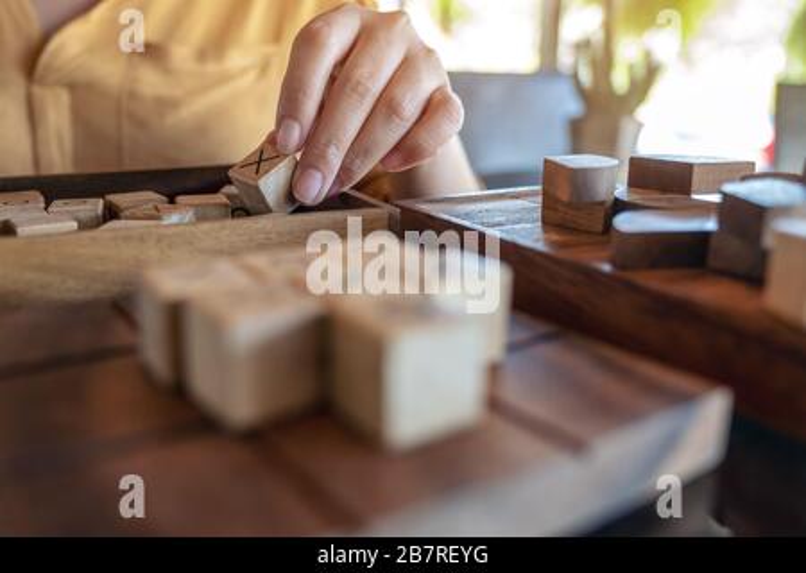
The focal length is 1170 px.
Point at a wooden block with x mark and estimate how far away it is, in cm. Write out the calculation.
Location: (265, 181)
Opposite edges: (255, 151), (278, 212)
Size in the image = √((278 - 255)² + (212 - 151)²) = 65 px
Actual size ≈ 2.4 cm
Distance from the camera = focal length × actual size / size in the image = 1170 × 2.4 / 65 = 43.2 cm
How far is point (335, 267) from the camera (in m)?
0.32
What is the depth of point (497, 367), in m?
0.32
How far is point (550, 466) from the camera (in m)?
0.28
